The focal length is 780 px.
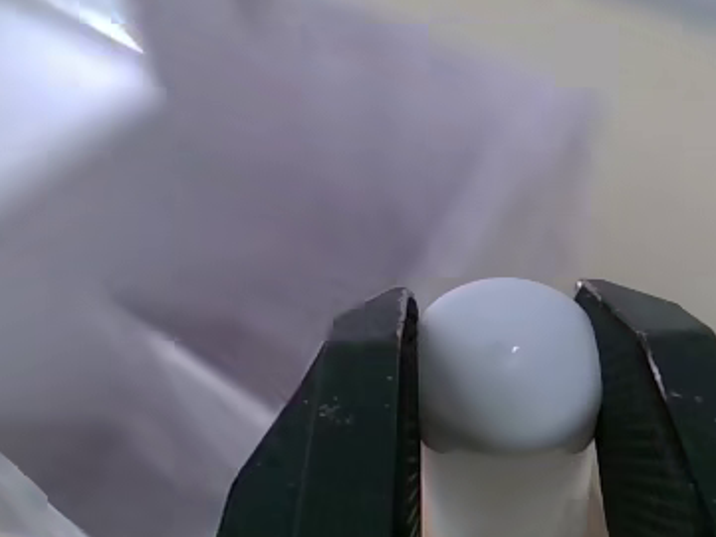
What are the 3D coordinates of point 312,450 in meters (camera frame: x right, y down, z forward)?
(-0.004, 0.015, 0.066)

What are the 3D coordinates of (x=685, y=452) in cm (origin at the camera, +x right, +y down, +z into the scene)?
(2.7, 1.5, 6.1)

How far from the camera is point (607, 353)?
0.083 meters

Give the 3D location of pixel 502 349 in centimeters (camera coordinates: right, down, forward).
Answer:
(1.6, 0.9, 8.4)

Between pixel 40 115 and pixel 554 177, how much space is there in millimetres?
160

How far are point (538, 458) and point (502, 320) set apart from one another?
0.051ft

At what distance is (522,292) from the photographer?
3.48 inches

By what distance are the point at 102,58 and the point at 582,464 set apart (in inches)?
9.14

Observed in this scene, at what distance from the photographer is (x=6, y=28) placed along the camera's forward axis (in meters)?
0.288

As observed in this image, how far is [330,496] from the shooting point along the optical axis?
0.205 feet

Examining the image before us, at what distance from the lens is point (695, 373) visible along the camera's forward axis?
69mm

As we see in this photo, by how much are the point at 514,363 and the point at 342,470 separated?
0.088ft

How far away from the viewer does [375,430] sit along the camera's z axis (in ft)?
0.218

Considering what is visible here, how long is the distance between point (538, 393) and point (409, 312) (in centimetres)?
1.7

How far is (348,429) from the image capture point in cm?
6.7

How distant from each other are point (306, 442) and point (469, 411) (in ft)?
0.076

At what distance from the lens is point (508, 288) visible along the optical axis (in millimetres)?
89

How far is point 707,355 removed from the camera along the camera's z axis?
0.071m
